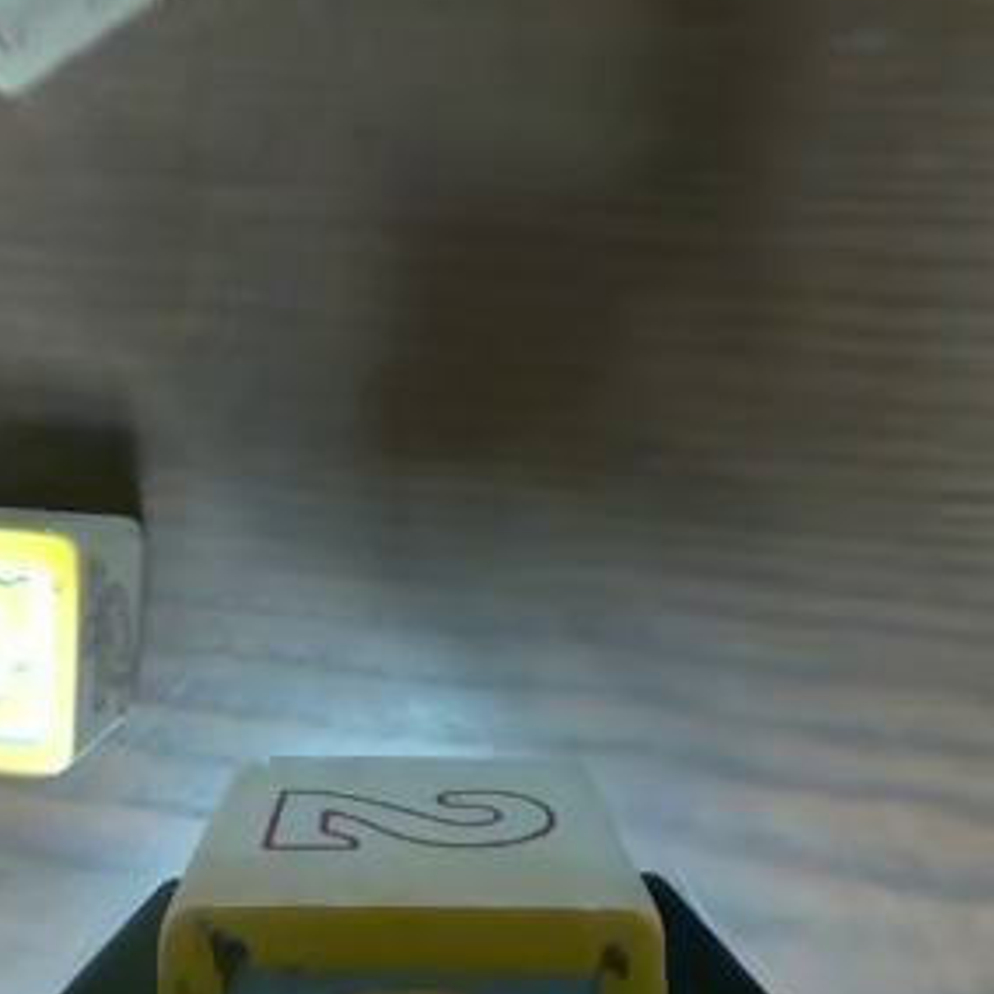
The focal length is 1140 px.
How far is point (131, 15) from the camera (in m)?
0.161
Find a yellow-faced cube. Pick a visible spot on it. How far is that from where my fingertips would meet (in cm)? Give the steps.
Where the fingertips would meet: at (378, 950), depth ≈ 9.5 cm
Yellow-faced cube: at (407, 985), depth ≈ 7.0 cm
Forward = object depth − fingertip depth = 7.0 − 9.5 = -2.5 cm
Right of the fingertips ≈ 0.2 cm
Down from the fingertips ≈ -0.7 cm
Distance = √(forward² + right² + down²) = √((-2.5)² + 0.2² + (-0.7)²) = 2.6 cm
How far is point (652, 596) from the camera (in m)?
0.166
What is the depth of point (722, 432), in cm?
16.3
